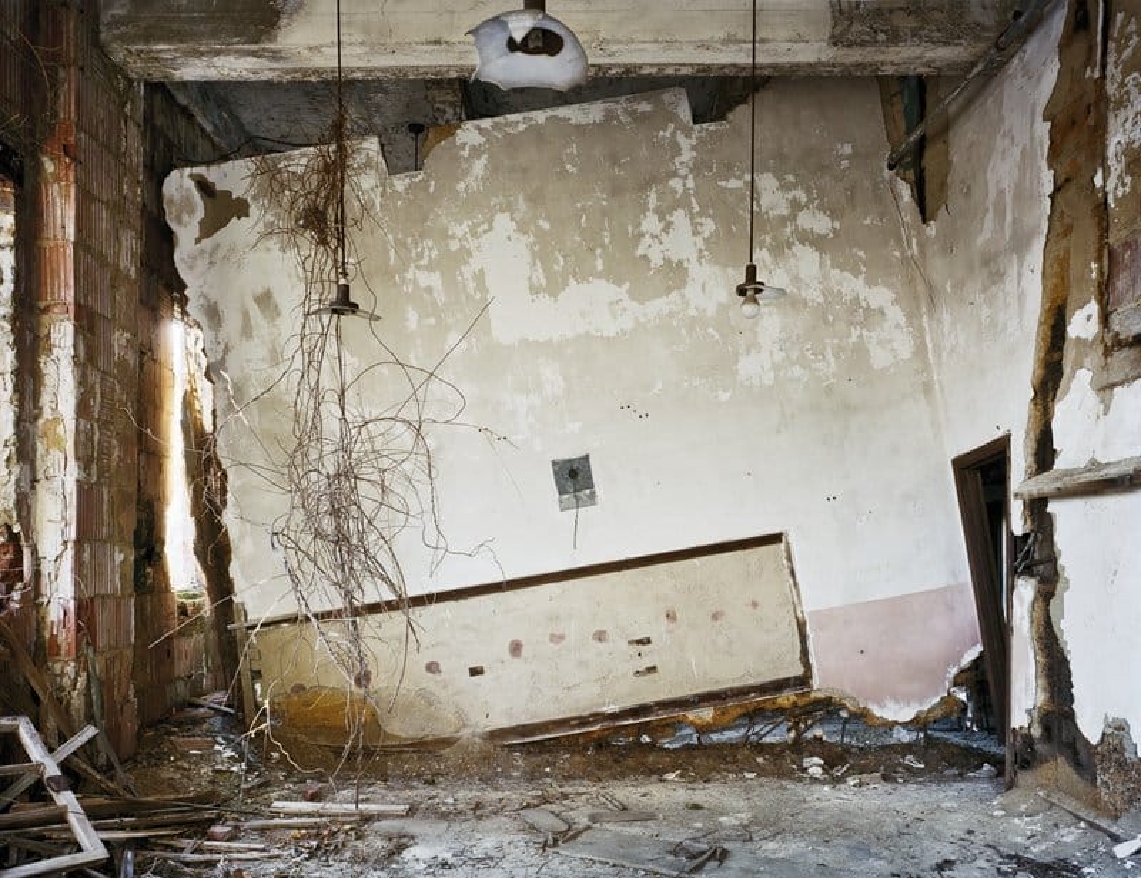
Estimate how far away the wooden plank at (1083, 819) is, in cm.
338.9
